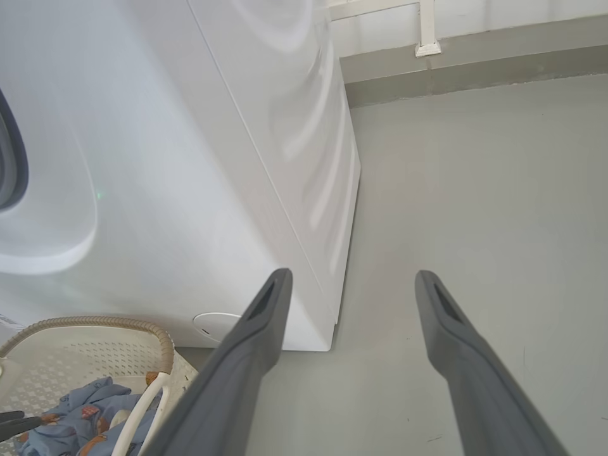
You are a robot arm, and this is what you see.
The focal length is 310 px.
Which is further off, the point at x=520, y=283 or the washing machine located at x=148, y=189?
Answer: The point at x=520, y=283
Would the point at x=500, y=251 be farther from the viewpoint than the point at x=378, y=126? (yes/no)
Answer: No
What's the camera depth reading for the point at x=227, y=376 (meters)?
Answer: 0.068 m
Depth estimate for the point at x=534, y=124, please. Give it in meters.
Answer: 0.615 m
